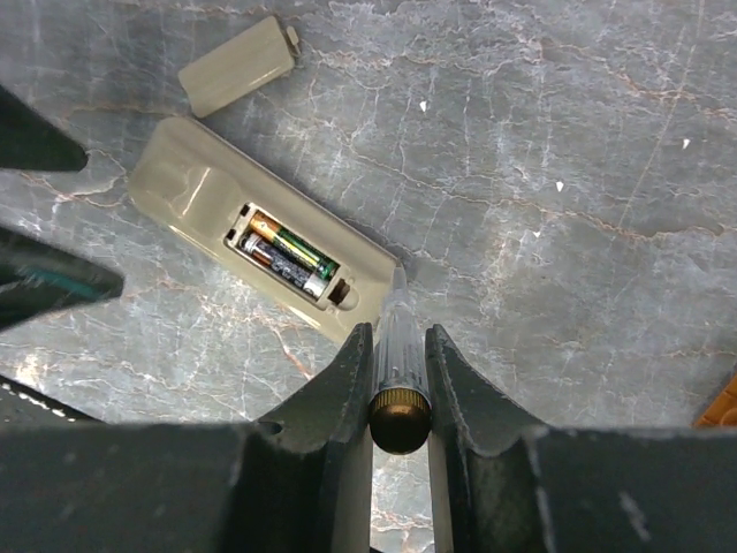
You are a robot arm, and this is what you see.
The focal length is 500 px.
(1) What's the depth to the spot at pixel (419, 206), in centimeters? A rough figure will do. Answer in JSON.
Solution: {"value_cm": 23}
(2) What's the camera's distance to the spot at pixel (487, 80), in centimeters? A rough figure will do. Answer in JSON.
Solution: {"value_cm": 22}
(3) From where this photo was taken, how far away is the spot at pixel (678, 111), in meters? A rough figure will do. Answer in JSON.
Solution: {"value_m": 0.21}
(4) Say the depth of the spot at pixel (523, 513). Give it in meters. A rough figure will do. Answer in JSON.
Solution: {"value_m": 0.04}
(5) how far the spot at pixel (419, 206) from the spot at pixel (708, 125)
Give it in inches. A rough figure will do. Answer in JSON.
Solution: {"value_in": 5}
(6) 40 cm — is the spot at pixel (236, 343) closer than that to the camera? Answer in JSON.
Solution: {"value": true}
